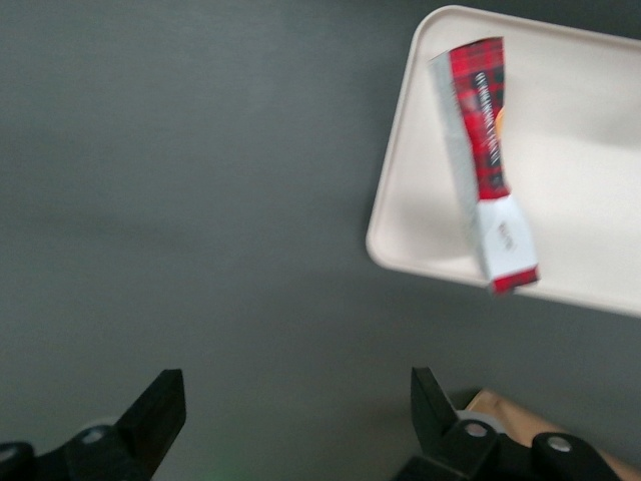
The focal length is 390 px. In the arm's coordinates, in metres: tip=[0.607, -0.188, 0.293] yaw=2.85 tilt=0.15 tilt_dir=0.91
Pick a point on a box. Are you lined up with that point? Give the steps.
Box: pixel (485, 170)
Where the gripper would land: (324, 215)
Offset right in the picture ~ 0.132 m
Offset up in the picture ~ 0.062 m
Picture right, in the arm's axes = (cos(yaw), sin(yaw)) = (cos(2.85), sin(2.85)) = (-0.958, 0.287)
Picture up, in the arm's axes = (-sin(yaw), cos(yaw)) = (-0.287, -0.958)
Move = offset right * picture right + offset up * picture up = 0.132 * (-0.958, 0.287) + 0.062 * (-0.287, -0.958) = (-0.144, -0.022) m
New position = tip + move = (0.607, -0.188) + (-0.144, -0.022) = (0.463, -0.210) m
Distance to move = sqrt((-0.144)**2 + (-0.022)**2) = 0.146 m
Lined up (within 0.02 m)? 0.146 >= 0.02, so no
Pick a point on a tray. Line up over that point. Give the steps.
Tray: pixel (586, 131)
Where the gripper would land: (324, 215)
Offset right in the picture ~ 0.263 m
Offset up in the picture ~ 0.089 m
Picture right, in the arm's axes = (cos(yaw), sin(yaw)) = (cos(2.85), sin(2.85)) = (-0.958, 0.287)
Picture up, in the arm's axes = (-sin(yaw), cos(yaw)) = (-0.287, -0.958)
Move = offset right * picture right + offset up * picture up = 0.263 * (-0.958, 0.287) + 0.089 * (-0.287, -0.958) = (-0.277, -0.010) m
New position = tip + move = (0.607, -0.188) + (-0.277, -0.010) = (0.330, -0.198) m
Distance to move = sqrt((-0.277)**2 + (-0.010)**2) = 0.277 m
Already lined up (within 0.02 m)? 0.277 >= 0.02, so no
